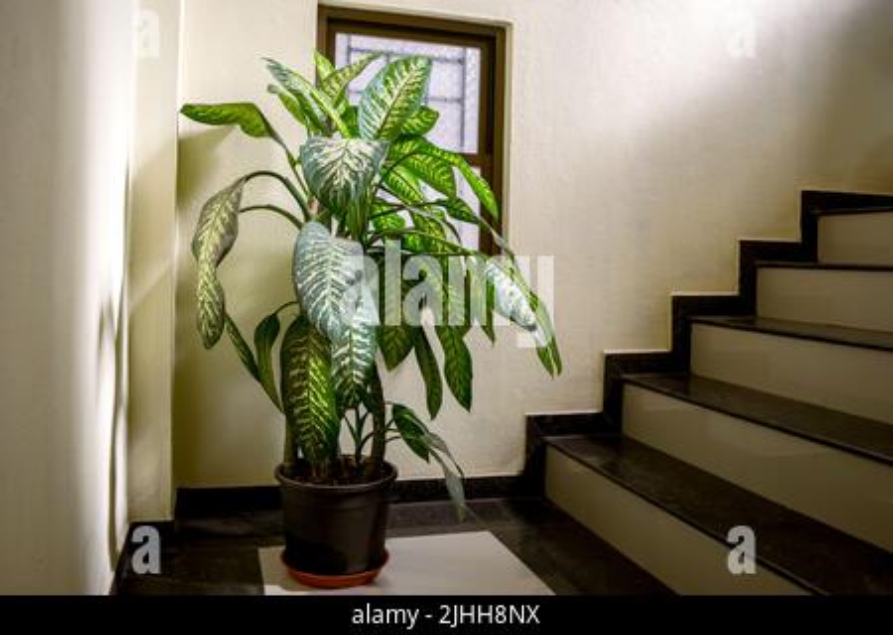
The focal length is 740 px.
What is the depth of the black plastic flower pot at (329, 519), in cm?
190.2
